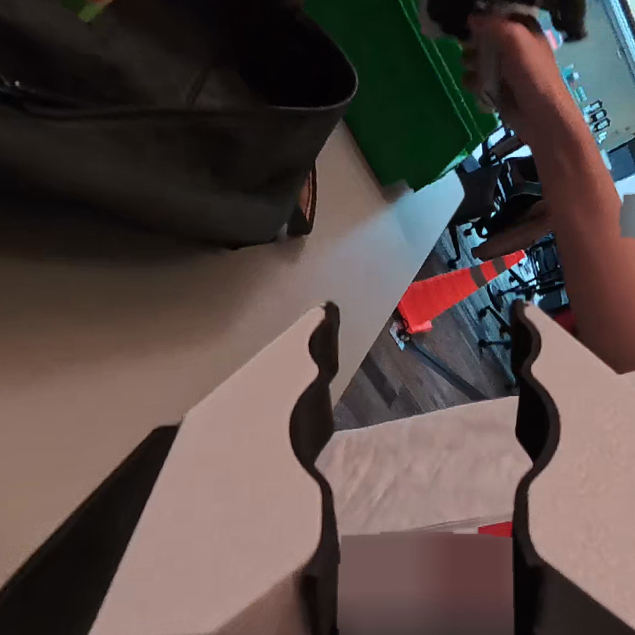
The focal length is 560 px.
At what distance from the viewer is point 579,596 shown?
60 millimetres

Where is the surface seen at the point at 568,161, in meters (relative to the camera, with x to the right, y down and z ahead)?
(0.231, -0.141, 0.487)

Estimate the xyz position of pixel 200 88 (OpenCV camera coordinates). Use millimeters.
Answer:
(-57, -123, 338)

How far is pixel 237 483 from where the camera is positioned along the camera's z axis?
0.084 metres

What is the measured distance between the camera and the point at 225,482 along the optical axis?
0.277 feet

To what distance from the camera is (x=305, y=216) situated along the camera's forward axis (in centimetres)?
40.4

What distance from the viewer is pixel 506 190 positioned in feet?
11.653

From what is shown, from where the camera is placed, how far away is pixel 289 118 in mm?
291

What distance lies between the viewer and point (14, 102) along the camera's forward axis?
21.0cm

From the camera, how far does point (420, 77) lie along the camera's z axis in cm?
50.3

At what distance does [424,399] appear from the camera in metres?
2.779
